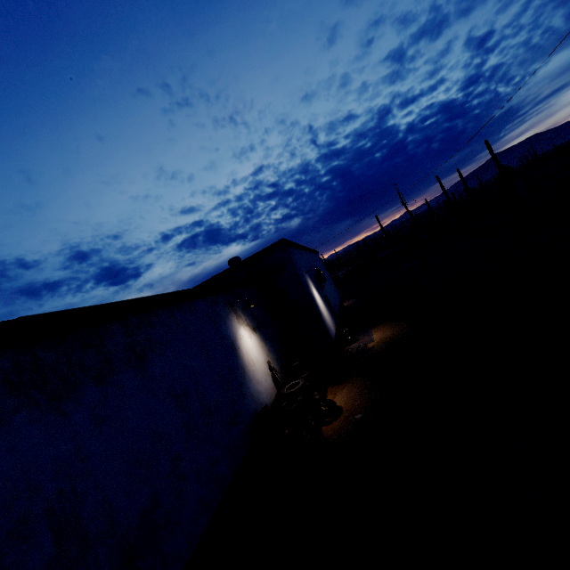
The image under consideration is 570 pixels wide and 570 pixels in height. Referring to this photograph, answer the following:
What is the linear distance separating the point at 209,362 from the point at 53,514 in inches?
130

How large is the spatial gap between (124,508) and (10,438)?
55.5 inches

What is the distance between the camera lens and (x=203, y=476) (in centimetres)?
432

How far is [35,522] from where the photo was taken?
2.45m

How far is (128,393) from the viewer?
3.83m

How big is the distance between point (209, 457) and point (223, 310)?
3.50 meters

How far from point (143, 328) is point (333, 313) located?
457 inches

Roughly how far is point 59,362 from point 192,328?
268cm

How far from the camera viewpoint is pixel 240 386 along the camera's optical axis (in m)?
6.40

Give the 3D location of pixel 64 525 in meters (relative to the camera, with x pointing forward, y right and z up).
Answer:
(2.62, -2.02, -2.21)

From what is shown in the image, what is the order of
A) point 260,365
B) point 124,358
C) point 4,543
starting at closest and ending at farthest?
point 4,543 < point 124,358 < point 260,365

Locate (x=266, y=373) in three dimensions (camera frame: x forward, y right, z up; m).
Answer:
(7.98, -0.51, -2.48)

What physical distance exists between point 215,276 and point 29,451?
8.67m

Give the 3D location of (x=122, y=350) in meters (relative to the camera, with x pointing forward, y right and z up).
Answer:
(4.05, -2.31, -0.93)

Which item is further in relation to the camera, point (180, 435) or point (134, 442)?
point (180, 435)

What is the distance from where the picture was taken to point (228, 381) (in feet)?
20.0

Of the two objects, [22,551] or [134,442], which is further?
[134,442]

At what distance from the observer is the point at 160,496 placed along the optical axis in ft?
11.7

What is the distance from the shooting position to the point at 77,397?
3.22m

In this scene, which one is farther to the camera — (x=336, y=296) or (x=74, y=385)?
(x=336, y=296)

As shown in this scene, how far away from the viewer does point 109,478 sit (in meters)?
3.13

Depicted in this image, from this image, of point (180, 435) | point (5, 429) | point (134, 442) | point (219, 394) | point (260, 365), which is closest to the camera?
point (5, 429)

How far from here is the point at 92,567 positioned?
2.66 metres
